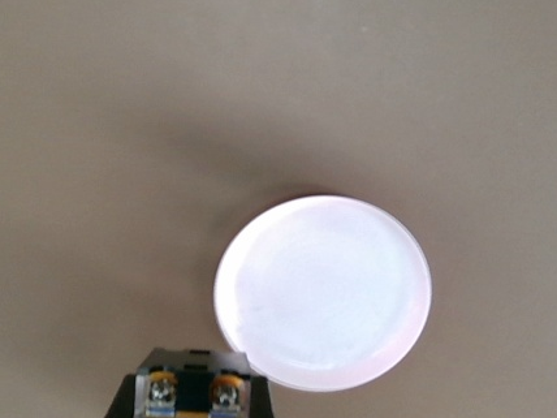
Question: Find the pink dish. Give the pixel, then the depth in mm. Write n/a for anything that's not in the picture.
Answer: 324,292, 450 mm

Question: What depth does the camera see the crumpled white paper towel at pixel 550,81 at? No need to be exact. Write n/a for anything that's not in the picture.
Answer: n/a

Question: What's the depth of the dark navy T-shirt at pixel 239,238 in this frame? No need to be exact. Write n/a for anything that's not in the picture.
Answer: n/a

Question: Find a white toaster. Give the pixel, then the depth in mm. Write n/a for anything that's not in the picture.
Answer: n/a

